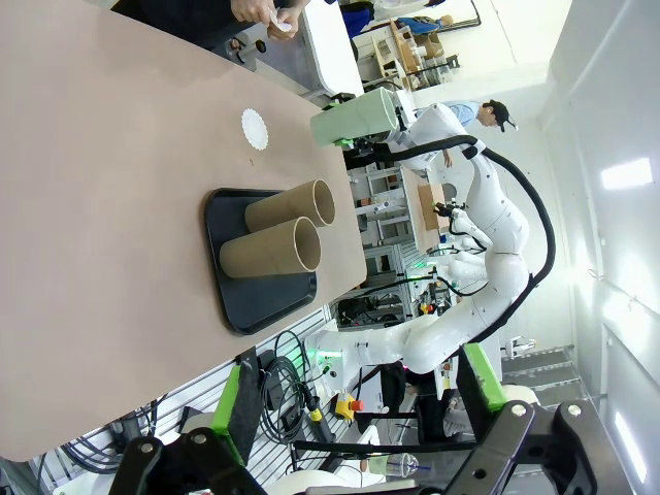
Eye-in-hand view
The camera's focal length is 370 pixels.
Do you know how wide the tan cup at (285, 248) is? [mm]
=> 73 mm
How big is the tan cup at (285, 248) along its longest side? [mm]
=> 171 mm
Please compute the straight-line distance between the black tray at (253, 303) and the tan cup at (285, 248). [mm]
=> 181 mm
Say the depth of the tan cup at (285, 248). [mm]
=> 549 mm
